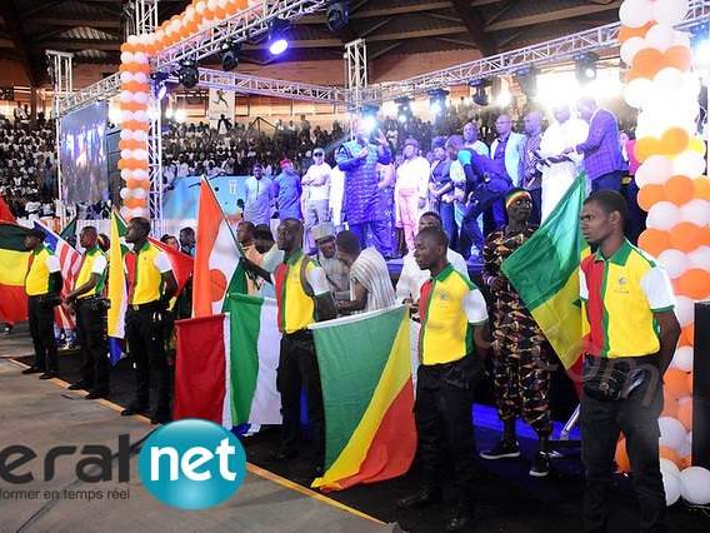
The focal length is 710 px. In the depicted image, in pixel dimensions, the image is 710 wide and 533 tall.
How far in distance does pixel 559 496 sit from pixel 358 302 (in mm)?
1832

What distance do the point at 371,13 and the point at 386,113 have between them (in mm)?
3444

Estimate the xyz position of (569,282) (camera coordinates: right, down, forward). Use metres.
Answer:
(1.27, 0.09, 4.23)

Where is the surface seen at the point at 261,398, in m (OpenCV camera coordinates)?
(-0.77, 1.09, 5.88)

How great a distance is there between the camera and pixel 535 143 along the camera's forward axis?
875cm

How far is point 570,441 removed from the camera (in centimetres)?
524

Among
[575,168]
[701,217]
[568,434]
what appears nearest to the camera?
[701,217]

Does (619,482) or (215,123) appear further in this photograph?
(215,123)

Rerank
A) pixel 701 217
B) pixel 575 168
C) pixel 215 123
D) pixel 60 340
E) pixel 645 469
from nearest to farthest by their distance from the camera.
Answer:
1. pixel 645 469
2. pixel 701 217
3. pixel 575 168
4. pixel 60 340
5. pixel 215 123

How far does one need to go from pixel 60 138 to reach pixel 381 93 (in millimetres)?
8081

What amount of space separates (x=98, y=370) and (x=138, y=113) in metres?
6.67

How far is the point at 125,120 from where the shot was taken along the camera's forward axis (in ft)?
41.7

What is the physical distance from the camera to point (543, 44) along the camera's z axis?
491 inches

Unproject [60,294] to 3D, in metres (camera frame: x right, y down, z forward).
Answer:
(-3.79, 0.36, 9.17)

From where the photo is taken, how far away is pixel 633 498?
173 inches

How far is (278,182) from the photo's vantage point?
545 inches

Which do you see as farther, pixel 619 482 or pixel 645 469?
pixel 619 482

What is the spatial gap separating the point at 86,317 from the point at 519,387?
4.82 metres

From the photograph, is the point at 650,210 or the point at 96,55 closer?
the point at 650,210

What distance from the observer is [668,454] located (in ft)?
14.7

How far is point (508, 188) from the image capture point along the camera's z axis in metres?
9.18

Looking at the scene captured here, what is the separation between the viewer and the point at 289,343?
5.23 m

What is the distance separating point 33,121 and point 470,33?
17102mm
